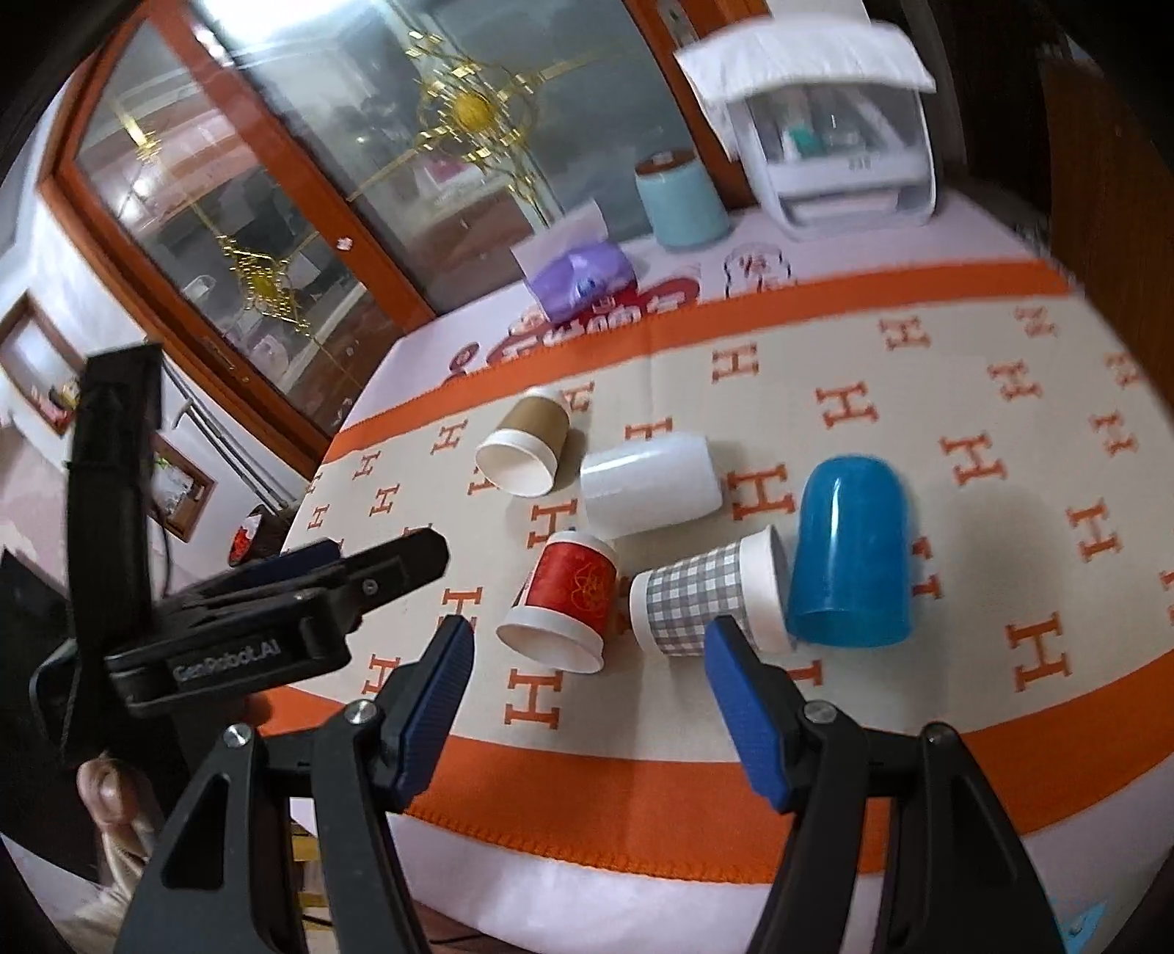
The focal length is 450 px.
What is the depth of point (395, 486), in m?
0.537
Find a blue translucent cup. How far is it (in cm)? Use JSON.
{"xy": [850, 597], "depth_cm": 18.8}
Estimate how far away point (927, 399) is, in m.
0.280
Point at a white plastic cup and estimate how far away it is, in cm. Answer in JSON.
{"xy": [662, 481], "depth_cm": 29.5}
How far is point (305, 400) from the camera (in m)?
1.212
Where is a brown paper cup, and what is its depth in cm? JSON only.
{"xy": [515, 459], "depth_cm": 39.0}
